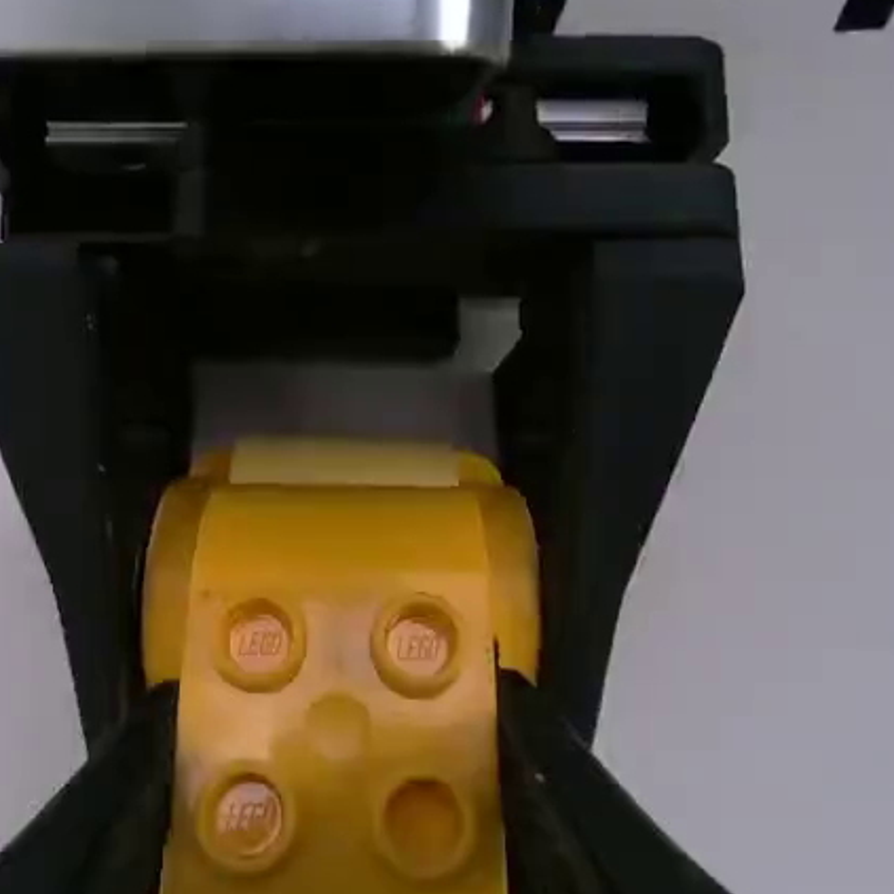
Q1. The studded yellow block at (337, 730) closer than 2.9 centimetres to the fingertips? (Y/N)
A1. Y

